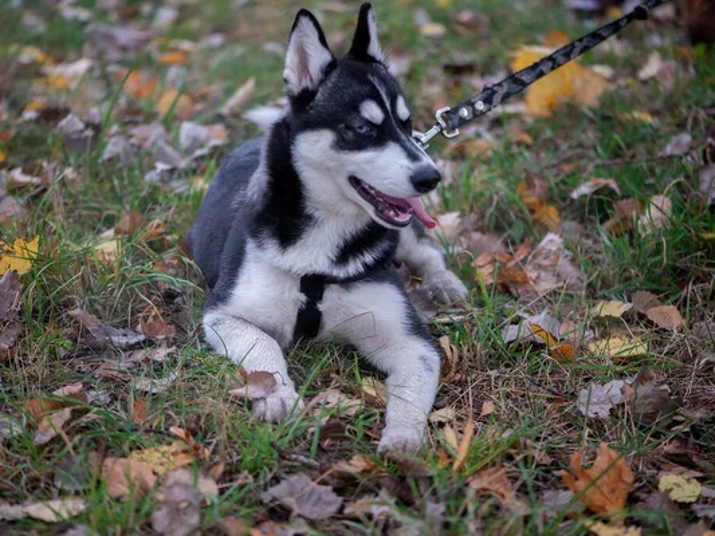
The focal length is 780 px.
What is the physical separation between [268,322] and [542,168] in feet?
6.98

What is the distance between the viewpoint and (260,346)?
118 inches

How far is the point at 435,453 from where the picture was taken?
262cm

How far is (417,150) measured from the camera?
2.99 metres

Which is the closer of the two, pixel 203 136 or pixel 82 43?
pixel 203 136

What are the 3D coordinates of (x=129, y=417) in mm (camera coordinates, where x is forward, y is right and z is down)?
(2679, -790, 518)

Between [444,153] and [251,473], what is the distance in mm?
2991

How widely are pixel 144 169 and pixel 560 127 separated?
2637 mm

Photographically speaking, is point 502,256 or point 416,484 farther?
point 502,256

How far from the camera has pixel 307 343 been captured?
3323 mm

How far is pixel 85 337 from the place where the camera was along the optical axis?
3.20 m

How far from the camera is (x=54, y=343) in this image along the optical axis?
10.0ft

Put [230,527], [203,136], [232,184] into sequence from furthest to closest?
1. [203,136]
2. [232,184]
3. [230,527]

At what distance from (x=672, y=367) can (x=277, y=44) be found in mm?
4576

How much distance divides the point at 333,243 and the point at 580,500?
1364 millimetres

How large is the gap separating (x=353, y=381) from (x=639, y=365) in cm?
117

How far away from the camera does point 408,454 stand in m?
2.53

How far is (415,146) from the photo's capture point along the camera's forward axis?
3030 mm

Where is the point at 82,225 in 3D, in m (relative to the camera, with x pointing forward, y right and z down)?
(4.13, -1.47, -0.23)

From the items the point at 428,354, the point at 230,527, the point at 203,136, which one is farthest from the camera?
the point at 203,136

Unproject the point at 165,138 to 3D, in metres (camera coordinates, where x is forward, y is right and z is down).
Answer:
(4.94, -1.22, -0.83)

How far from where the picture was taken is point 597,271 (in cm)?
378

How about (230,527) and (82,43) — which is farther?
(82,43)
